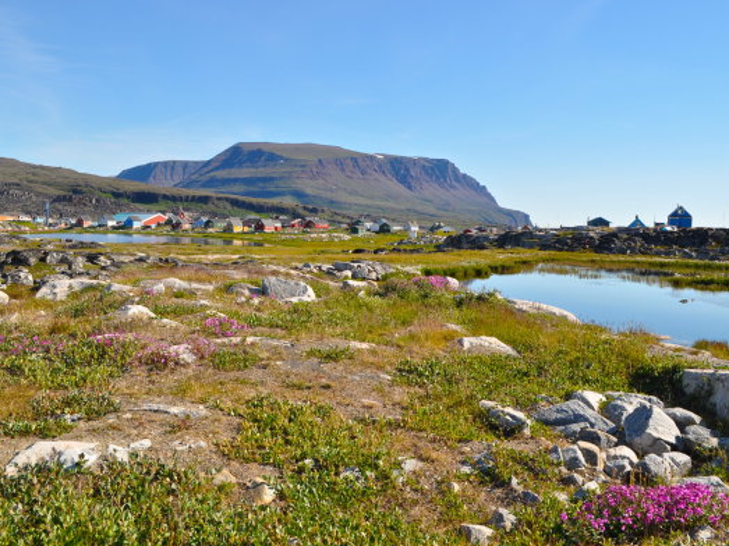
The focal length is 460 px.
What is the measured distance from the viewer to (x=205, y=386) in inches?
441

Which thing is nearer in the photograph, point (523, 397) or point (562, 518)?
point (562, 518)

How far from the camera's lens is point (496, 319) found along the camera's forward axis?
914 inches

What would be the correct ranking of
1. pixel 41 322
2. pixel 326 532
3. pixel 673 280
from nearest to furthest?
pixel 326 532 → pixel 41 322 → pixel 673 280

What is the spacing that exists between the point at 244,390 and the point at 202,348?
3.49 m

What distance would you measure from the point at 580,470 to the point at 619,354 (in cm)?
1080

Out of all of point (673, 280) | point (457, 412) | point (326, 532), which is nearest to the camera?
point (326, 532)

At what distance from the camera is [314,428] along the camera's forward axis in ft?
30.0

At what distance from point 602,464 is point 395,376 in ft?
18.8

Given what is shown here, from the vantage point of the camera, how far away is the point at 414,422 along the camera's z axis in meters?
10.1

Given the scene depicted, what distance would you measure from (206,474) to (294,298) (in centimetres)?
1832

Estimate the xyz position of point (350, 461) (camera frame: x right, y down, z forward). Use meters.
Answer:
(-0.24, 3.26, 7.96)

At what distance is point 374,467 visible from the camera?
7.89 metres

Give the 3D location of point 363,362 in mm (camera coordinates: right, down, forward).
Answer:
(-52, 2822, 14445)

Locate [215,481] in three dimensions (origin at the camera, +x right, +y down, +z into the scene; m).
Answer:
(-2.28, 3.19, 7.00)

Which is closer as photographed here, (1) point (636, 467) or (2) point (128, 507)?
(2) point (128, 507)

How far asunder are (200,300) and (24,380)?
37.3ft

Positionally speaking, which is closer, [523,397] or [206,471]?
[206,471]

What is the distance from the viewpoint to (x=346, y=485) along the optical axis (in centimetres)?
729

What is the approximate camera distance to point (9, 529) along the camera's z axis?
5259mm

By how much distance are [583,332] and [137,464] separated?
65.6 ft

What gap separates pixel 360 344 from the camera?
16675mm

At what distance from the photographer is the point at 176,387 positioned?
11.0 m
